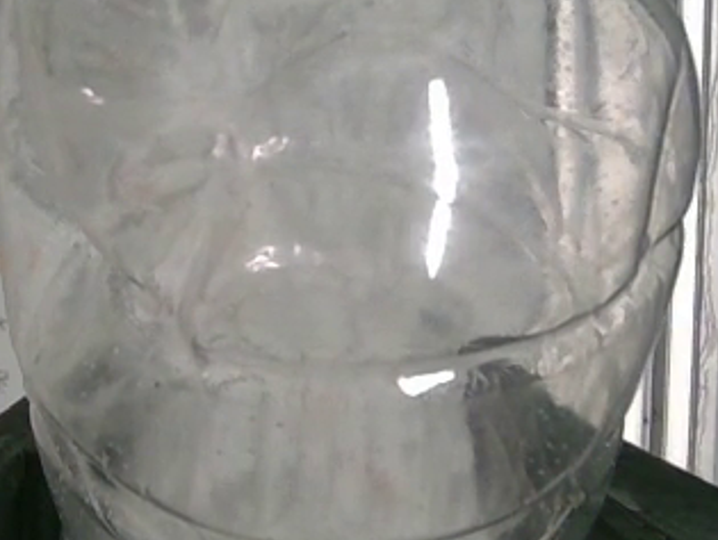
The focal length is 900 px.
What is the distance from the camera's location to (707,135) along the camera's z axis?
37.3 cm

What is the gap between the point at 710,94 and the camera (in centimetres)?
37.2

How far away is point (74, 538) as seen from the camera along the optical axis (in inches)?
3.79

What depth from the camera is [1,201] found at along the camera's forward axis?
1.168ft

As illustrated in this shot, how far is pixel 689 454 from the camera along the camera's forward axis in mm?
380
